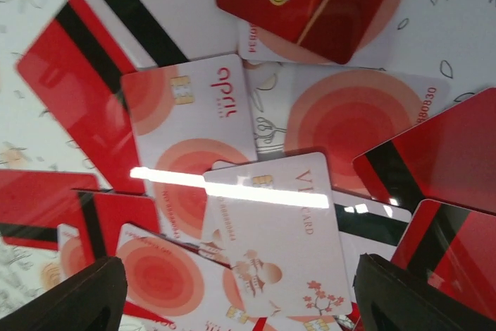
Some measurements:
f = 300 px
**Question:** Would the sleeved red card at 459,159 be left of centre in a horizontally flipped copy of this image?
**Answer:** Yes.

**Question:** Which edge should a side-to-side scan start from, left or right, if the sleeved red card at 459,159 is meant to come after the white card at 270,196?
**Answer:** Left.

